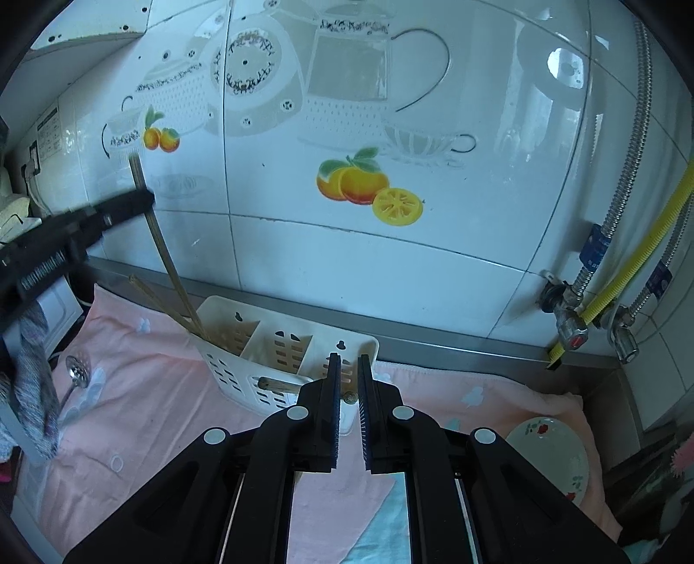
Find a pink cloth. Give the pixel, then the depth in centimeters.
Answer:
[143, 390], 30.4 centimeters

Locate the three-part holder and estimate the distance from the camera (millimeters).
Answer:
(233, 378), 270 millimeters

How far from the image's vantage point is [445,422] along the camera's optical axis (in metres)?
0.34

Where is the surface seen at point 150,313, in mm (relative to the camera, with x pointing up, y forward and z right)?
(-32, 367, -334)

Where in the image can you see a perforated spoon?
(78, 369)

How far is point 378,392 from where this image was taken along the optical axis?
9.2cm

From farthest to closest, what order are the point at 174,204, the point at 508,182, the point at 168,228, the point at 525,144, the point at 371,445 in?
1. the point at 168,228
2. the point at 174,204
3. the point at 508,182
4. the point at 525,144
5. the point at 371,445

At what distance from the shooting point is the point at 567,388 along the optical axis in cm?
31.0

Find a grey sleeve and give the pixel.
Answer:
[31,390]

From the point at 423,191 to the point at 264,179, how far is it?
15.0cm

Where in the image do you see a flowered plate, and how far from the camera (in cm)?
(550, 450), 26.7 cm

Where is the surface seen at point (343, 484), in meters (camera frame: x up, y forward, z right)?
(-0.229, 0.264, -0.003)

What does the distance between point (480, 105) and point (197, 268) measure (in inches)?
14.79

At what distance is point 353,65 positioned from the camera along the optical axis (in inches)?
6.04

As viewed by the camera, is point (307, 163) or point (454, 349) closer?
point (307, 163)

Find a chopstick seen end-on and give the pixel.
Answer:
[349, 396]

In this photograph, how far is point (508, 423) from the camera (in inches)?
12.33

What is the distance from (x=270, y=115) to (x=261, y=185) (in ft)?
0.24

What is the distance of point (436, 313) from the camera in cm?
30.3

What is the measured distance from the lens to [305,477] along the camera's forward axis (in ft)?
0.87

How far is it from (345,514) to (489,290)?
30.8 centimetres

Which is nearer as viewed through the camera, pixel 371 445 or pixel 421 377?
pixel 371 445

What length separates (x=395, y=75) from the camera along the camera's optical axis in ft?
0.51
